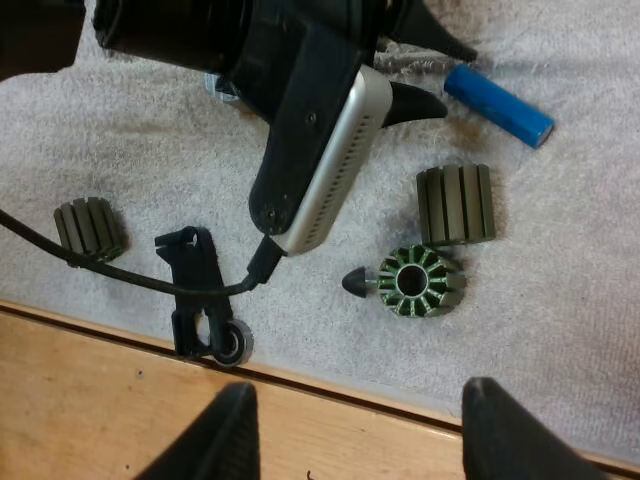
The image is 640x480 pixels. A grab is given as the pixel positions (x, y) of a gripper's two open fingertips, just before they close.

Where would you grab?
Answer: [[476, 137], [521, 76]]

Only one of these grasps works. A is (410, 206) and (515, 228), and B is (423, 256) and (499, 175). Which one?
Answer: A

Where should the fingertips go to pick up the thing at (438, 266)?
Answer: [[400, 227], [511, 263]]

